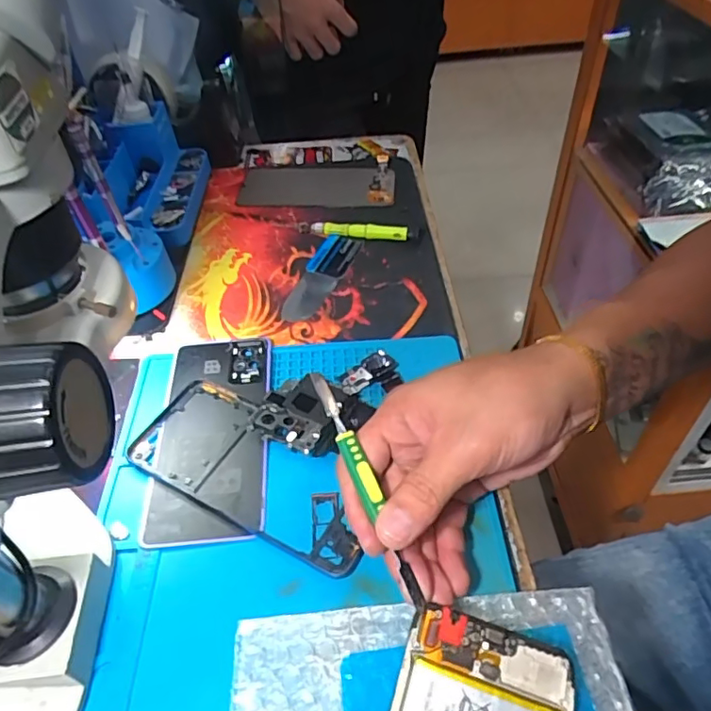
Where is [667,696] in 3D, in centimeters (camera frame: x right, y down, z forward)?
(21.4, 23.4, 39.1)

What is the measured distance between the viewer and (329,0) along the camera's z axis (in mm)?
638

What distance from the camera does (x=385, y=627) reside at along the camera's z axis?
0.278 meters

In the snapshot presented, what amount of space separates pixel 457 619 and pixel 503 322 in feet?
4.204

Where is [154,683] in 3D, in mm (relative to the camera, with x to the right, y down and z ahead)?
(-95, 155, 271)

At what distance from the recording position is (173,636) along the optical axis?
0.935ft

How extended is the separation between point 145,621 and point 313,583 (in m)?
0.086

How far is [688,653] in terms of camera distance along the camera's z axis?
40.2cm

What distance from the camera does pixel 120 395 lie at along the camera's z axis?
1.294 feet

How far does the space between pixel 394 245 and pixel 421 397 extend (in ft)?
0.807

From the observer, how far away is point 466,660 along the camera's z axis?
0.247m

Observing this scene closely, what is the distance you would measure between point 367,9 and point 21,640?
737 mm

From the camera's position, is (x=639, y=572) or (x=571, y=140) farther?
(x=571, y=140)

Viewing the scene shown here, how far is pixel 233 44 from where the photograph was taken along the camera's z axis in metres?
0.832

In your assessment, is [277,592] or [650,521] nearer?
[277,592]

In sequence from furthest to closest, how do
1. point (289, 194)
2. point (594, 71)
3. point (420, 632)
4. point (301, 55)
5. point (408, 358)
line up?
point (594, 71) → point (301, 55) → point (289, 194) → point (408, 358) → point (420, 632)

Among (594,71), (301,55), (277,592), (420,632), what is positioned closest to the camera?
(420,632)

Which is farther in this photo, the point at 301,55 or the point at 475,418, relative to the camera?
the point at 301,55

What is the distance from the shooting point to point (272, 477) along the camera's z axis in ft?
1.124

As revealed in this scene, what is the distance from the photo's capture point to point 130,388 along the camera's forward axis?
40.3 centimetres

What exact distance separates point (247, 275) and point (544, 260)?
689 mm

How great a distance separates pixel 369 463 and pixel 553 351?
10.8cm

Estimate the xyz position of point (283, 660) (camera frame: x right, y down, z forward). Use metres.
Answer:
(-0.034, 0.144, 0.270)
